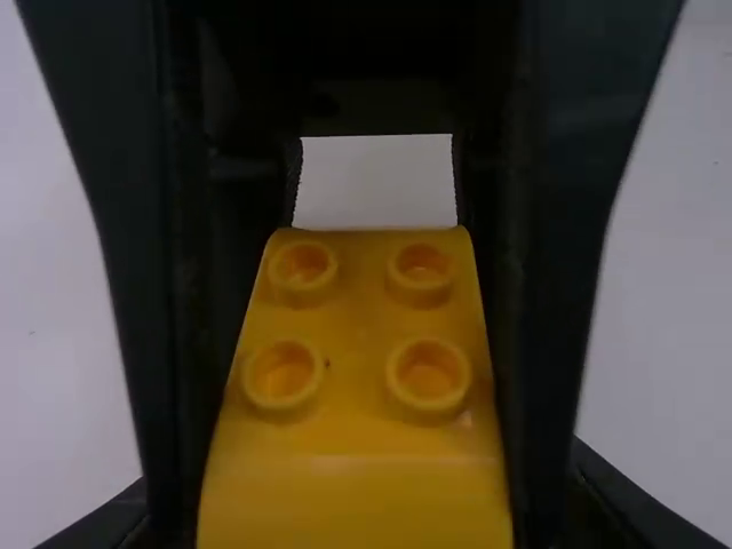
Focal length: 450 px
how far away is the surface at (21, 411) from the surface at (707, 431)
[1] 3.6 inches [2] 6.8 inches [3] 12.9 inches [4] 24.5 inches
2
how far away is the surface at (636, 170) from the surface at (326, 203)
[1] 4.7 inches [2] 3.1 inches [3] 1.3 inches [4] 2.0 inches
1
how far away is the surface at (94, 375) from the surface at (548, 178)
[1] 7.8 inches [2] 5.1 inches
2
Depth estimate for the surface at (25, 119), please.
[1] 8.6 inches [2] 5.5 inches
1
